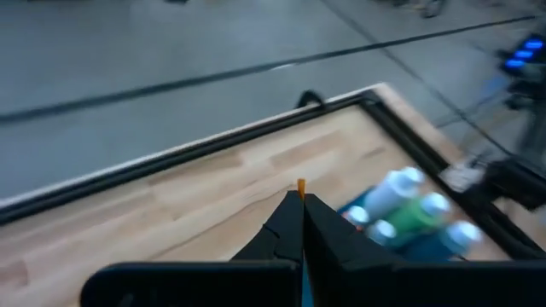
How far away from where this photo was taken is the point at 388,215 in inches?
17.06

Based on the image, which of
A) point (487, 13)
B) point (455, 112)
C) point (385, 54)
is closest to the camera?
point (455, 112)

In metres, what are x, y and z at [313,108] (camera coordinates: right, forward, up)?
(0.093, 0.678, 0.116)

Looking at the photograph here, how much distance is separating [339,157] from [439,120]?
2.22m

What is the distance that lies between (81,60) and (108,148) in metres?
0.77

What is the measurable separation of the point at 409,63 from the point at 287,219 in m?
3.33

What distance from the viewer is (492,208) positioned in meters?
0.61

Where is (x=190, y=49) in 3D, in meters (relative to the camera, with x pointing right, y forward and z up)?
(-0.658, 2.132, 0.831)

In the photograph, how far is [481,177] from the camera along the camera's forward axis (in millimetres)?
588

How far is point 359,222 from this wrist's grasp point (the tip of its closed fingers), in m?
0.34

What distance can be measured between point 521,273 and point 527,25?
601.0 centimetres

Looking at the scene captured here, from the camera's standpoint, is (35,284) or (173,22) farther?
(173,22)

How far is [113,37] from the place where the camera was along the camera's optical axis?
6.464 feet

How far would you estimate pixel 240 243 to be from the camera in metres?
0.45

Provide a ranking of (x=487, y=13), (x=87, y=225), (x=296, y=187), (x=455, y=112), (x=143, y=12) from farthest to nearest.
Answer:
(x=487, y=13) → (x=455, y=112) → (x=143, y=12) → (x=296, y=187) → (x=87, y=225)

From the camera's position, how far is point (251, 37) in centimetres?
245.9

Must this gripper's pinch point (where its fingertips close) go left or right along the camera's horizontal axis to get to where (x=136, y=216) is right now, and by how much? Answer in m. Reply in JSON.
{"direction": "left", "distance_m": 0.229}

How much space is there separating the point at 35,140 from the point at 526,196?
1866mm

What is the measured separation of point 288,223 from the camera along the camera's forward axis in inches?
3.08

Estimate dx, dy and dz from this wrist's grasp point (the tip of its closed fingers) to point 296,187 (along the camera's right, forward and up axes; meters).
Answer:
(0.031, 0.433, -0.042)

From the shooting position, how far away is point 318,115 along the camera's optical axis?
68.5 centimetres

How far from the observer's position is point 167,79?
1859 millimetres

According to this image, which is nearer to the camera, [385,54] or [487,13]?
[385,54]

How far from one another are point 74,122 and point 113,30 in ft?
3.09

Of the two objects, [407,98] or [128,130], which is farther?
[407,98]

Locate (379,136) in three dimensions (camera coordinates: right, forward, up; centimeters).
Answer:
(26.4, 70.3, 4.9)

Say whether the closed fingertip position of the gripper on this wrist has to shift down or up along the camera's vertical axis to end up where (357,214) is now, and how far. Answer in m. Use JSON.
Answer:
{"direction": "down", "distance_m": 0.070}
